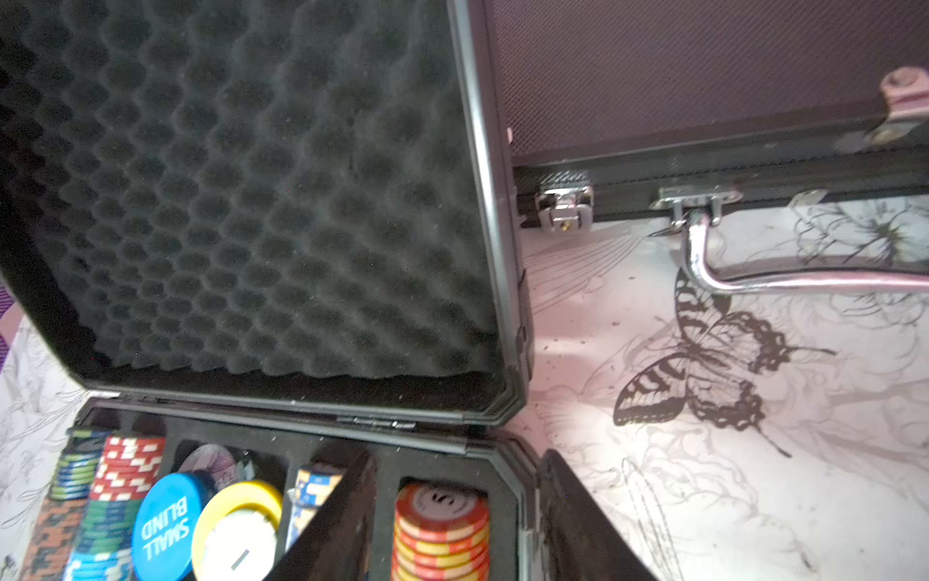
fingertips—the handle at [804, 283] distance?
Looks like 166 mm.
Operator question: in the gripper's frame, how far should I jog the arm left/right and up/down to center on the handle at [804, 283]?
It's 151 mm to the right and 25 mm up in the gripper's frame.
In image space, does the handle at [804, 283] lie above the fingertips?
Yes.
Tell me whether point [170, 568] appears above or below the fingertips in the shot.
Point [170, 568] appears below the fingertips in the shot.
